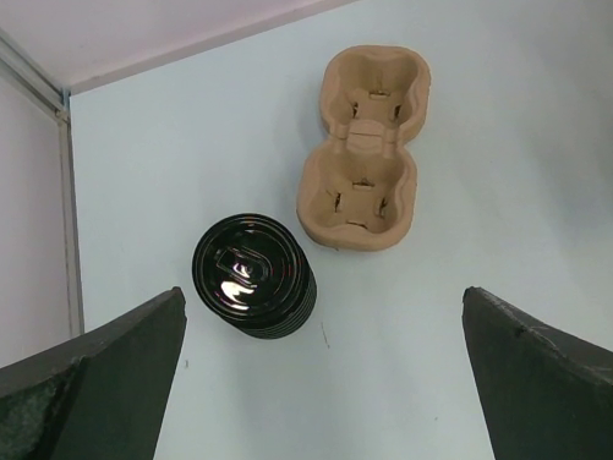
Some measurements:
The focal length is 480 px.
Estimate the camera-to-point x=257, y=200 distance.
51.8 centimeters.
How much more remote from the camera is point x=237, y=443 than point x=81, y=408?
34.4 centimeters.
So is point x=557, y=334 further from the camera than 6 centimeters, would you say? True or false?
True.
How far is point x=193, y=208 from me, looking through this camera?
53.0 centimeters.
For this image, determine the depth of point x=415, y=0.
57.7 centimeters.
